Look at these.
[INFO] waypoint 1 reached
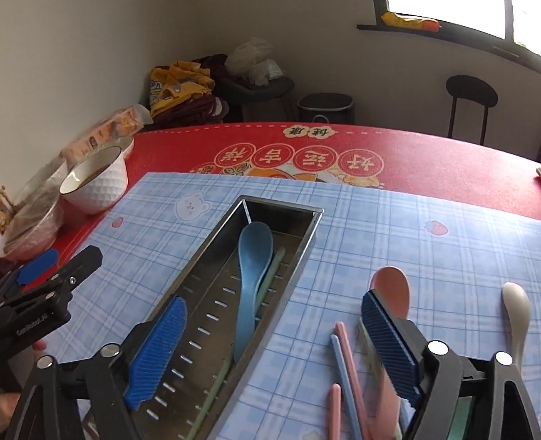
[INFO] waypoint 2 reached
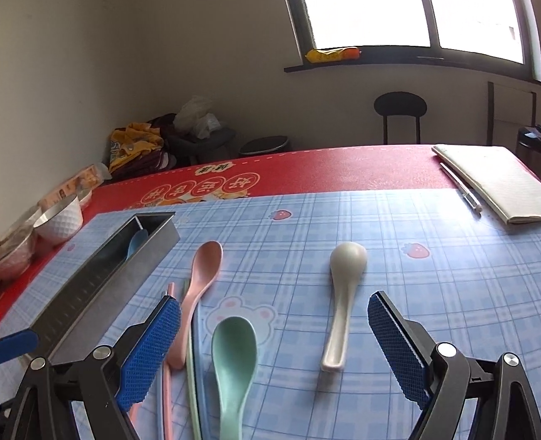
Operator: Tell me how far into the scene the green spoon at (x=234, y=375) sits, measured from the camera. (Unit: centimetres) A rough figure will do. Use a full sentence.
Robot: Looking through the camera, the green spoon at (x=234, y=375) is about 16 cm away.
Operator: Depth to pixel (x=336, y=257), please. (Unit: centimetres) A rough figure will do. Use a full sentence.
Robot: Relative to the camera, pixel (x=336, y=257) sits at a depth of 24 cm.
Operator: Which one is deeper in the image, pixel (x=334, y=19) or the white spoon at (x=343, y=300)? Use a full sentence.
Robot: Of the white spoon at (x=343, y=300) and pixel (x=334, y=19), the one farther from the camera is pixel (x=334, y=19).
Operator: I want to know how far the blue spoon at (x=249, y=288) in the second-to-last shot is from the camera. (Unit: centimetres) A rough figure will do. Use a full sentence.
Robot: From where the picture was taken, the blue spoon at (x=249, y=288) in the second-to-last shot is about 23 cm away.
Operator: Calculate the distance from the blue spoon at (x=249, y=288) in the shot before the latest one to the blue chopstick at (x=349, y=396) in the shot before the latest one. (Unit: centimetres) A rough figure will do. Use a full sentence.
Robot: The blue spoon at (x=249, y=288) in the shot before the latest one and the blue chopstick at (x=349, y=396) in the shot before the latest one sit about 13 cm from each other.
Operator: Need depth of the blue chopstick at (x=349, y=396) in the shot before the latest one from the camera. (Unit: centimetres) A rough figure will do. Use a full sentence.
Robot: Relative to the camera, the blue chopstick at (x=349, y=396) in the shot before the latest one sits at a depth of 15 cm.
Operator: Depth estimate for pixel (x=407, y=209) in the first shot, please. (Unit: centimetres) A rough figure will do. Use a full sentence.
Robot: From the lens, pixel (x=407, y=209) in the first shot is about 28 cm away.
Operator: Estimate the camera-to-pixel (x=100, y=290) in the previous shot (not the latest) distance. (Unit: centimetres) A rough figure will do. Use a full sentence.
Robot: Pixel (x=100, y=290) in the previous shot (not the latest) has a depth from the camera of 27 cm.
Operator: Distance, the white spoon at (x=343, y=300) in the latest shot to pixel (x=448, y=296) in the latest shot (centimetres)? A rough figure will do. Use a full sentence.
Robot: The straight-line distance between the white spoon at (x=343, y=300) in the latest shot and pixel (x=448, y=296) in the latest shot is 10 cm.
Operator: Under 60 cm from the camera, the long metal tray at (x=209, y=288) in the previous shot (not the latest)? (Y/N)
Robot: Y
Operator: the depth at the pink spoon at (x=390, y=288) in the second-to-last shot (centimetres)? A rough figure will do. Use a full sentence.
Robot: The pink spoon at (x=390, y=288) in the second-to-last shot lies at roughly 20 cm from the camera.
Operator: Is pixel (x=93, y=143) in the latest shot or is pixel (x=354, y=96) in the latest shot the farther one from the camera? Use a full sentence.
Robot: Of pixel (x=93, y=143) in the latest shot and pixel (x=354, y=96) in the latest shot, the more remote from the camera is pixel (x=354, y=96) in the latest shot.
